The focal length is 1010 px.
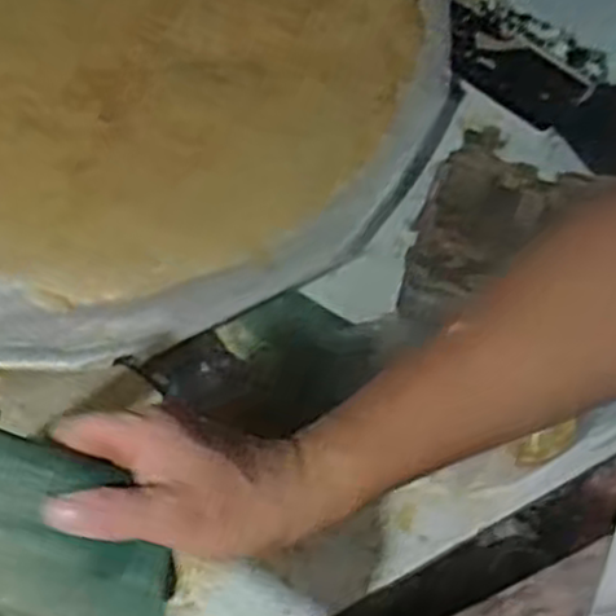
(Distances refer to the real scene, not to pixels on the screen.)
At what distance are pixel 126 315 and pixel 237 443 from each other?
33.2 centimetres

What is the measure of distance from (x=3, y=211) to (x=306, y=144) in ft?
0.811

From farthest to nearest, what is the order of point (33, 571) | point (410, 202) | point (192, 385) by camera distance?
point (410, 202)
point (192, 385)
point (33, 571)

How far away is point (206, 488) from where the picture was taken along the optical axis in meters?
0.433

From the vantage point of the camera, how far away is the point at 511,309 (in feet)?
1.526

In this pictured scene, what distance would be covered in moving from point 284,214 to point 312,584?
0.316 metres

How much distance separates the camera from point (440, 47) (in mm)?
912

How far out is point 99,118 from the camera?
0.847 metres

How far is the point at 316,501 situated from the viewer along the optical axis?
0.451 m

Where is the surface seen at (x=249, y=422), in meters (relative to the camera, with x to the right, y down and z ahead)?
(-0.044, 0.086, 0.755)

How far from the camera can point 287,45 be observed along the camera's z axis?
2.892 ft

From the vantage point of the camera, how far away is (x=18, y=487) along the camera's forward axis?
43.0 centimetres

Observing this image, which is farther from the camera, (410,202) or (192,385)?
(410,202)

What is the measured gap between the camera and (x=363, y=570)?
0.691m

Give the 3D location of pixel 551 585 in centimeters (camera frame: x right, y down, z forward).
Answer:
(14.0, 15.9, 58.1)

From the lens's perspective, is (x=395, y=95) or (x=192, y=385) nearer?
(x=192, y=385)

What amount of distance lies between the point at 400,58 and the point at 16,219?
1.132ft

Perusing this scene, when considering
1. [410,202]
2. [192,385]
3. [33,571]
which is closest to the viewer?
[33,571]

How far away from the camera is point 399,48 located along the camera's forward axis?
88.9 cm

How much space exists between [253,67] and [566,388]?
498mm

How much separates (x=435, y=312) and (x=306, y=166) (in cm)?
17.0

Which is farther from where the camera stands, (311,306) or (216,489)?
(311,306)

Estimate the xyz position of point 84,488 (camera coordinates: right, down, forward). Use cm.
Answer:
(-9.8, 7.9, 43.6)
